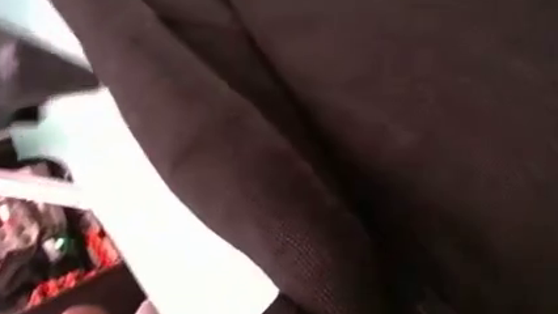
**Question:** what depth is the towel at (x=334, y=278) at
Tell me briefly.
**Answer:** 7.9 centimetres from the camera.

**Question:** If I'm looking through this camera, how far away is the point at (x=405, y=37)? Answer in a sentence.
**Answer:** I'd estimate 9.7 centimetres.

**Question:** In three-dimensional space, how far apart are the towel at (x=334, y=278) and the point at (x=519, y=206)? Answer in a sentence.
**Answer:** I get 4.4 centimetres.

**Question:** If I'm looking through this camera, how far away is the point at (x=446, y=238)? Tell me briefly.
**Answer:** Estimated at 10.0 centimetres.

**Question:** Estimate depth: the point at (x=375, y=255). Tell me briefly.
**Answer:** 9.2 centimetres or so.

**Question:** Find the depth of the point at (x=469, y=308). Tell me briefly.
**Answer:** 10.0 centimetres or so.

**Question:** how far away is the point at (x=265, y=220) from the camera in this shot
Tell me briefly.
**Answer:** 9.8 centimetres or so.

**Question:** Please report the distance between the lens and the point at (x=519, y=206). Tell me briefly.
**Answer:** Depth: 8.8 centimetres.

